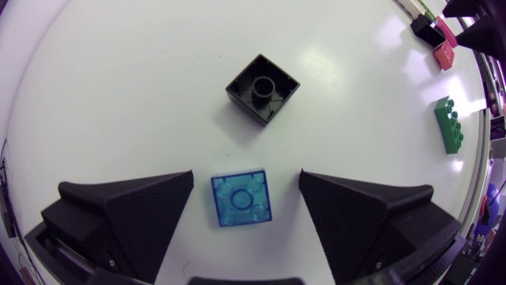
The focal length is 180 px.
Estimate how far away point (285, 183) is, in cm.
11.4
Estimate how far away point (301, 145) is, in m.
0.117
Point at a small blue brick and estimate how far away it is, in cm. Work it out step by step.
Pixel: (240, 198)
Edges: (215, 203), (268, 194)
Span in the image = sqrt((268 - 215)^2 + (203 - 194)^2) = 54 px
Physical span ≈ 3.0 cm
Depth = focal length * physical span / span in the image = 180 * 3.0 / 54 = 10.0 cm
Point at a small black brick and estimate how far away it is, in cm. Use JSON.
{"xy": [263, 89], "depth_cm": 10.9}
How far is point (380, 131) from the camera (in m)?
0.116
